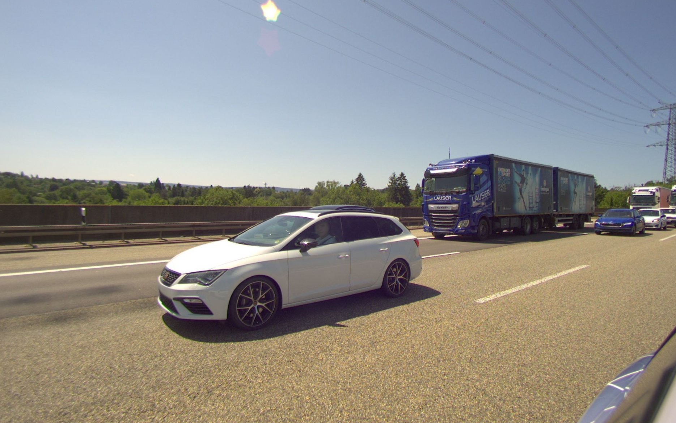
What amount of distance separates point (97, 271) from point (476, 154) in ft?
49.9

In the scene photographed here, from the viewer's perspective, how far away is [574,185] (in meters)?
24.2

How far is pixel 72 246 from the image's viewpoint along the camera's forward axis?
11874 mm

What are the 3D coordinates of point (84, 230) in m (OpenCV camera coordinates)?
(-8.83, 0.64, 12.38)

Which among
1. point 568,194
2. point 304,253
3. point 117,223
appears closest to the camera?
point 304,253

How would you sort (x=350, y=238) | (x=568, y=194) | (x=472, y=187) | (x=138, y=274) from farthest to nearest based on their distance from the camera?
1. (x=568, y=194)
2. (x=472, y=187)
3. (x=138, y=274)
4. (x=350, y=238)

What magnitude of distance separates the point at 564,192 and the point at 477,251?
14.7 m

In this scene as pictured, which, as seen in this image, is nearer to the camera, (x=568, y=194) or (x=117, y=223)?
(x=117, y=223)

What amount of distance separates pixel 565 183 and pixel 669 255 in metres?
12.8

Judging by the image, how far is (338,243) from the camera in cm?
530

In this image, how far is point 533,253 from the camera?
38.8 ft

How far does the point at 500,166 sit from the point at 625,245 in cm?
573

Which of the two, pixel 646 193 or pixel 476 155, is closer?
pixel 476 155

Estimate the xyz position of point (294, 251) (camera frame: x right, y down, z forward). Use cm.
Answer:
(-58, 51, 478)

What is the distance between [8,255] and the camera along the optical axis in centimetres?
1023

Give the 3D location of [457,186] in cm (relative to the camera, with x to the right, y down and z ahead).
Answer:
(532, -108, 1612)

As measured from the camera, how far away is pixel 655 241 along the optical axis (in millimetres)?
16368

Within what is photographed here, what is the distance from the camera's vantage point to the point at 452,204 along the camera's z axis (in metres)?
16.0

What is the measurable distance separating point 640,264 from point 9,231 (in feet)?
59.9

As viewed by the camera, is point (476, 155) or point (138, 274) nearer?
point (138, 274)

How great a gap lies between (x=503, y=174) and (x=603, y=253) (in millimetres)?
6515

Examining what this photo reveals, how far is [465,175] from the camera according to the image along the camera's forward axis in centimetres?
1751

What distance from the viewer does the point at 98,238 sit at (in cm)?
1363
